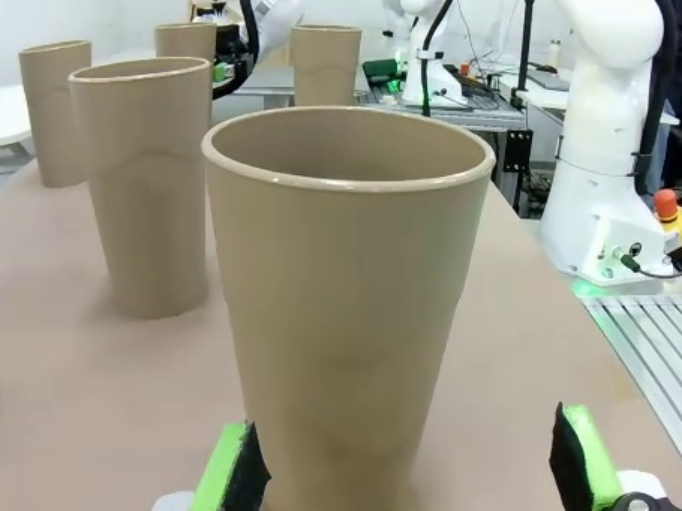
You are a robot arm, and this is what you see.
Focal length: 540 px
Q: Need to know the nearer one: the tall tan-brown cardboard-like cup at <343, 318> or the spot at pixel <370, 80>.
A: The tall tan-brown cardboard-like cup at <343, 318>
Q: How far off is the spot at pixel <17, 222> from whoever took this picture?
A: 48.5cm
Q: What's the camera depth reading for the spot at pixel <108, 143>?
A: 28.6cm
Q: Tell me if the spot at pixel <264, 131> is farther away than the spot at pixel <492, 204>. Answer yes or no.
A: No
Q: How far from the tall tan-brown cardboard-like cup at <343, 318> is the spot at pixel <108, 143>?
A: 21.0cm
